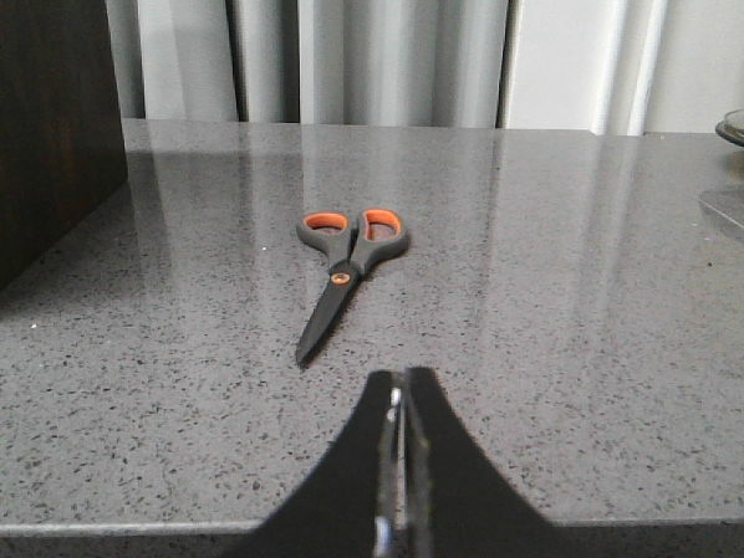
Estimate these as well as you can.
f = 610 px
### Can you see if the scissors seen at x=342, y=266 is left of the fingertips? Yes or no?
yes

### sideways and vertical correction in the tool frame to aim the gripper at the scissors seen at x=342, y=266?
left: 3.4 cm and down: 7.2 cm

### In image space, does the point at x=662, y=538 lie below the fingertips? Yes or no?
yes

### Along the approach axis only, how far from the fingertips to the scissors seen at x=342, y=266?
24.8 cm

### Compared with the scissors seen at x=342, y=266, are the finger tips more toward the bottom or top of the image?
bottom

